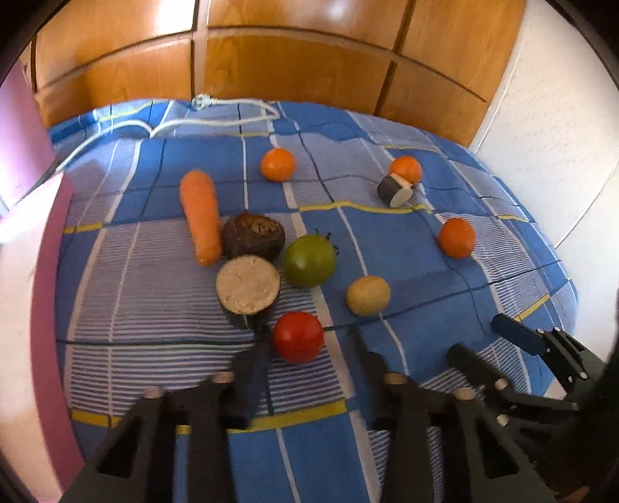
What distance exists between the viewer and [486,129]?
1.554 feet

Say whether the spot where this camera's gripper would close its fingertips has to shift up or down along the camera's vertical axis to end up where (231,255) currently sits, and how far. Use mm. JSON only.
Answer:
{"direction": "up", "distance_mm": 43}

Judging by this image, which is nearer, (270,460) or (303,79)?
(270,460)

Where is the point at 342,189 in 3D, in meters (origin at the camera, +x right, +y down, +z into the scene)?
(0.035, -0.080, 0.227)

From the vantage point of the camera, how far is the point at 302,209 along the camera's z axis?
0.656 feet

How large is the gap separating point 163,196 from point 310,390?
0.197 meters

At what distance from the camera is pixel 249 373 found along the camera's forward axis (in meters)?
0.082

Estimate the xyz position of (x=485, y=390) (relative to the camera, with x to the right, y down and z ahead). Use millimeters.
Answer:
(103, 70, 95)

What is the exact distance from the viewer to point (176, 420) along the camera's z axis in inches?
2.41

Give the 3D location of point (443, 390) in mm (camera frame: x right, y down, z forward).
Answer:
(87, 77, 118)

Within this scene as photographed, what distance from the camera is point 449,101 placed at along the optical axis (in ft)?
1.370

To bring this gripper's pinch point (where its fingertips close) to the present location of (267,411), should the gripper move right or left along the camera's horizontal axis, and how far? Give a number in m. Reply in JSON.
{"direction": "left", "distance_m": 0.019}

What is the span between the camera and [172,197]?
181 millimetres

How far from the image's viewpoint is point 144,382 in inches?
3.70

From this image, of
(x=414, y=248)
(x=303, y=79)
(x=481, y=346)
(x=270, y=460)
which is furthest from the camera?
(x=303, y=79)

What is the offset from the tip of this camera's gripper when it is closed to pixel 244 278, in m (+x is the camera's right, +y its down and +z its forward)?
(-0.032, -0.030, -0.011)

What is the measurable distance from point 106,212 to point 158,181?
0.203 feet

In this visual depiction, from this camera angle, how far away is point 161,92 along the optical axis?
0.281m

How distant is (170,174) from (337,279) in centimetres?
19.3

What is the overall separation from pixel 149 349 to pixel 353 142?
33.3 cm

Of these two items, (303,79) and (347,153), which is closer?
(347,153)

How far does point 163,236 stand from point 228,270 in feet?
0.266

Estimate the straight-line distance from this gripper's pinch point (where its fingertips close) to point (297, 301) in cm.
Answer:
2.2

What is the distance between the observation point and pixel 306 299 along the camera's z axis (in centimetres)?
14.7

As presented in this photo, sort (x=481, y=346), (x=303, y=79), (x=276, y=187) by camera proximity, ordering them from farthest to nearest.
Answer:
(x=303, y=79), (x=276, y=187), (x=481, y=346)

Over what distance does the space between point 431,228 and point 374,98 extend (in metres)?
0.380

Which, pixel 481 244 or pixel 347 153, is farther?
pixel 347 153
